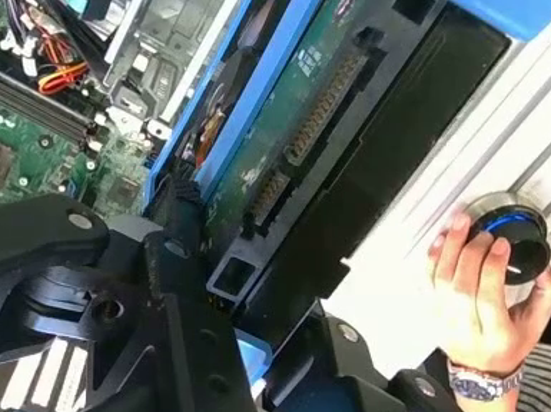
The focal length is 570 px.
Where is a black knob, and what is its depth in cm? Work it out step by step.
Pixel: (504, 215)
Endpoints: (481, 198), (543, 271)
Apparent span = √((543 − 481)² + (271 − 198)²) = 96 px
Actual span ≈ 7.5 cm
Depth = focal length × actual span / apparent span = 570 × 7.5 / 96 = 44.5 cm
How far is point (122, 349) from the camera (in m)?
0.108
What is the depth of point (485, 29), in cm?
9.9
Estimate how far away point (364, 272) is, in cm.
51.5
